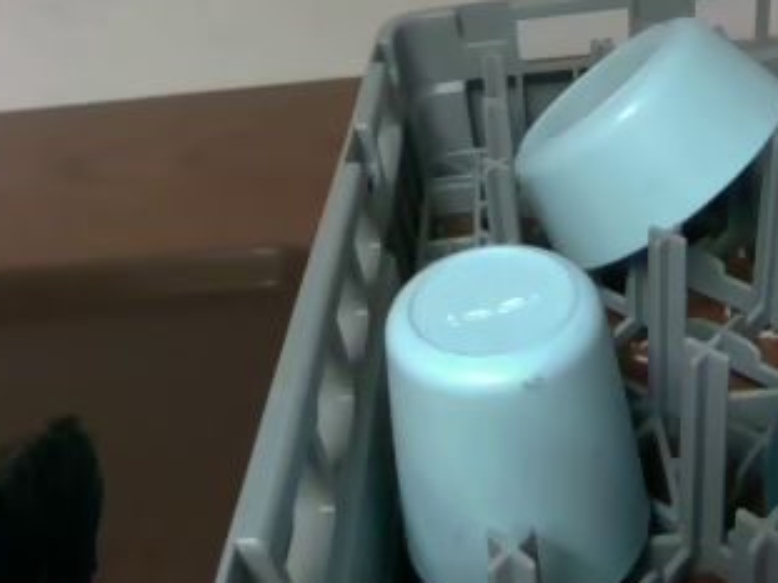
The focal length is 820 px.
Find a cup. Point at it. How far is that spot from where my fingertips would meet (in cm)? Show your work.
Where the fingertips would meet: at (478, 482), depth: about 9.5 cm
Cup: at (514, 399), depth: about 19.3 cm
Forward = object depth - fingertip depth = 19.3 - 9.5 = 9.8 cm
Right of the fingertips: about 0.8 cm
Down from the fingertips: about 1.6 cm
Straight-line distance = sqrt(forward^2 + right^2 + down^2) = sqrt(9.8^2 + 0.8^2 + 1.6^2) = 10.0 cm
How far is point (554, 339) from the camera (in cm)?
19.7
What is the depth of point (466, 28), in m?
0.44
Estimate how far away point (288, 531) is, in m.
0.18
